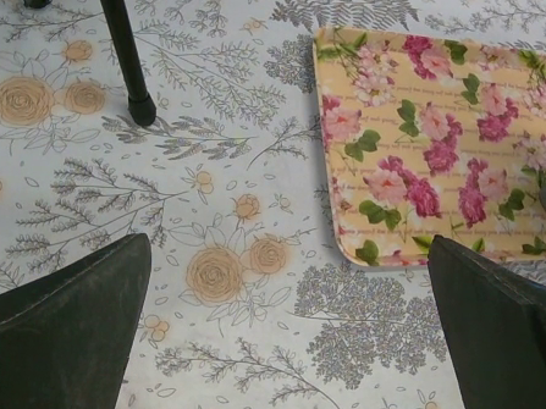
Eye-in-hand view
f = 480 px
point (456,197) vs point (495,392) nearer camera = point (495,392)
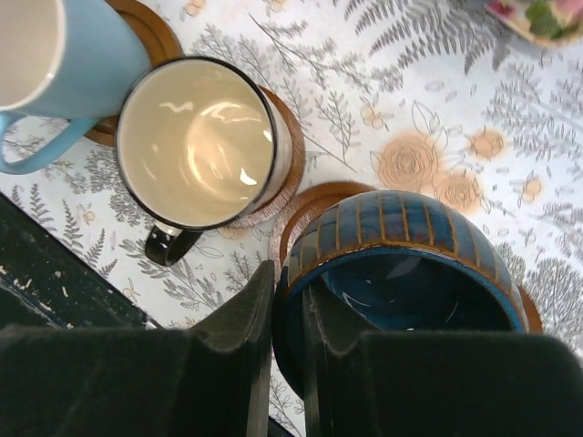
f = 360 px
point (27,122) vs point (406,127) nearer camera = point (406,127)
